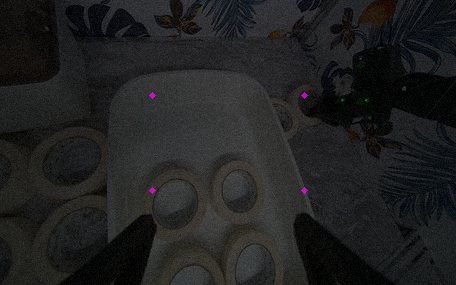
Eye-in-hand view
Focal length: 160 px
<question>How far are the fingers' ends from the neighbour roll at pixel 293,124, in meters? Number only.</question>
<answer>0.398</answer>
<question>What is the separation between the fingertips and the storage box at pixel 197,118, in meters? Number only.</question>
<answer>0.324</answer>
